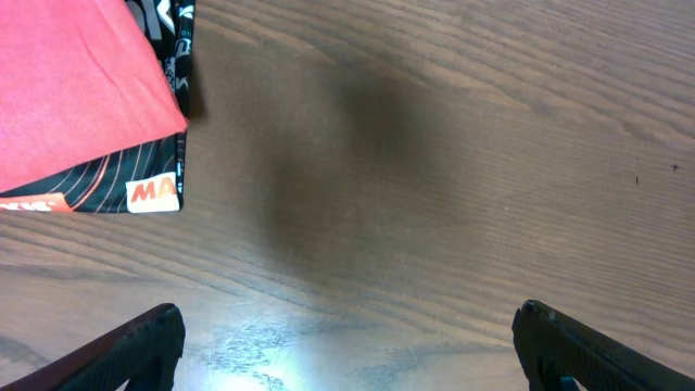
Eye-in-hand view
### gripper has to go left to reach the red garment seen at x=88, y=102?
yes

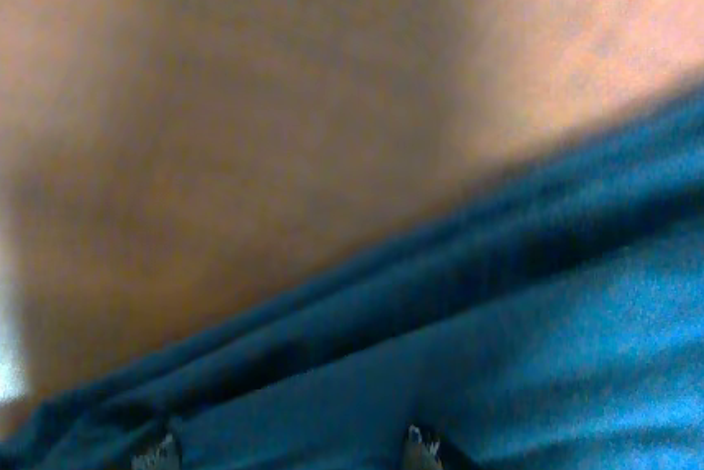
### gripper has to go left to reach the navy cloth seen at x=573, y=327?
no

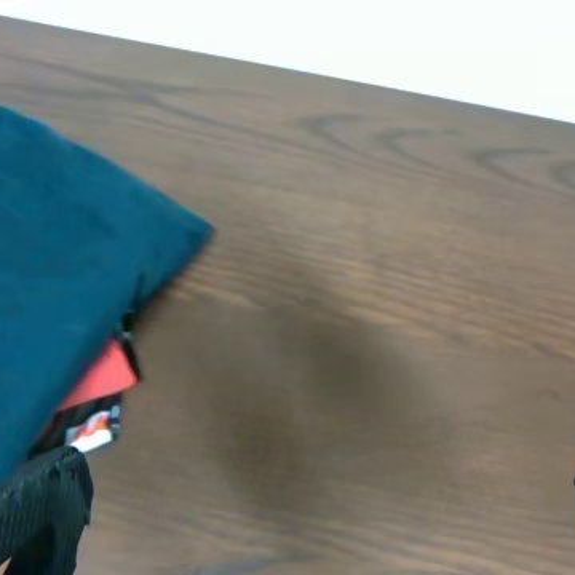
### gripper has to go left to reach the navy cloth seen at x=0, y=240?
yes

